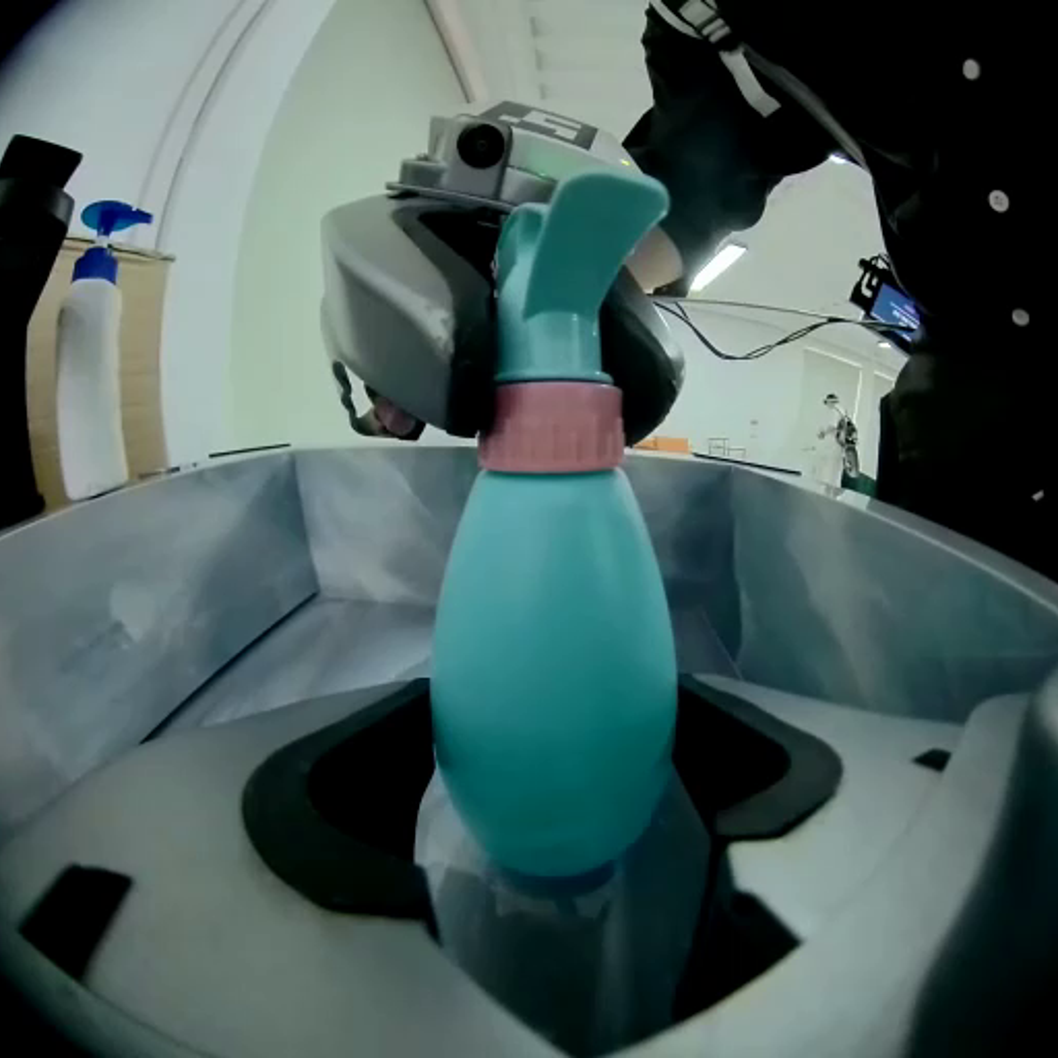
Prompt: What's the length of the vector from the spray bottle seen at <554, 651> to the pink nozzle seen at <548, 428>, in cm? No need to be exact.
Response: 3 cm

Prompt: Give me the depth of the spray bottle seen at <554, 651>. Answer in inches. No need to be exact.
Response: 2 in

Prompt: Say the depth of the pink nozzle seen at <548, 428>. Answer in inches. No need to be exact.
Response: 2 in

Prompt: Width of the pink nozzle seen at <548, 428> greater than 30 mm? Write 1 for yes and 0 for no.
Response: 0

